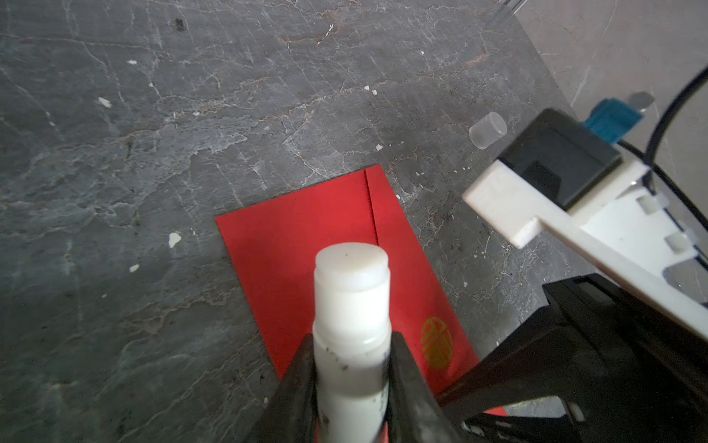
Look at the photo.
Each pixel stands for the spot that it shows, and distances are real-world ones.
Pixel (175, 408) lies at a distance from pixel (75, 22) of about 172 mm.
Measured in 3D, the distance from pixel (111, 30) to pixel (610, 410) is 266 mm.
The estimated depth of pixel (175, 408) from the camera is 92 mm.
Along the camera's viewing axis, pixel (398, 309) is 146 mm out.
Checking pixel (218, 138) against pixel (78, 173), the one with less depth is pixel (78, 173).
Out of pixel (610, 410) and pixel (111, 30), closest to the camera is pixel (610, 410).
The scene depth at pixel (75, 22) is 121 mm.
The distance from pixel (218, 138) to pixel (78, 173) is 56 mm.
